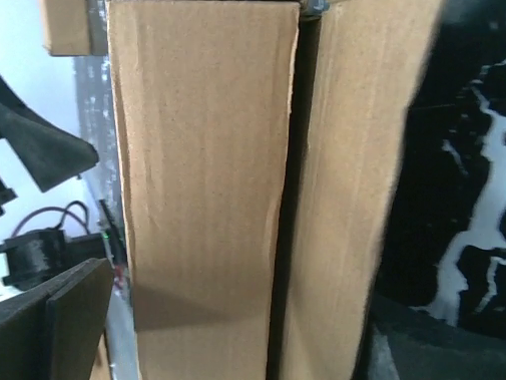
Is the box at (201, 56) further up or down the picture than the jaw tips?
Up
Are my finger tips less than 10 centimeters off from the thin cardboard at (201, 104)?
Yes
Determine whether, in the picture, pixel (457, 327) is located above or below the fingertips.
Below
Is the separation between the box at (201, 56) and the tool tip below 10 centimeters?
Yes
